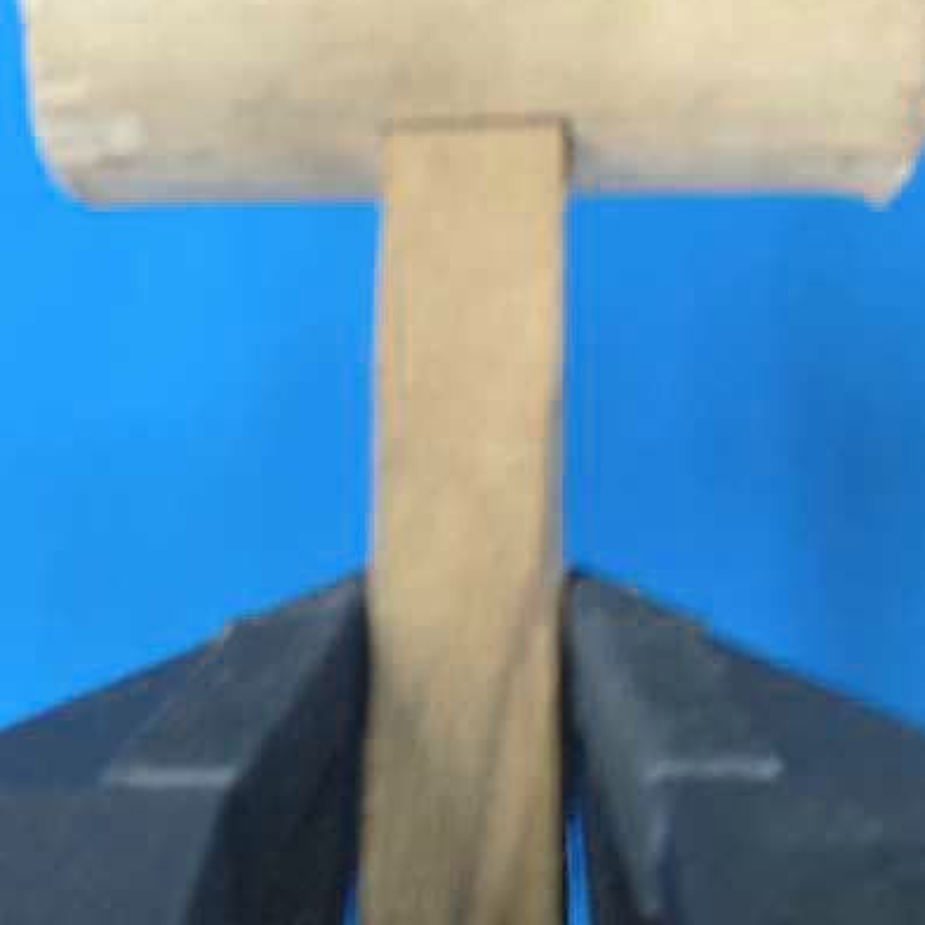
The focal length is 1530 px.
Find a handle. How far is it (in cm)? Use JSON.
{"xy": [467, 420], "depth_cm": 13.3}
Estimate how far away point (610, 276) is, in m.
0.264
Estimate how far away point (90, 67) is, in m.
0.141
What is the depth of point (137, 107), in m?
0.143
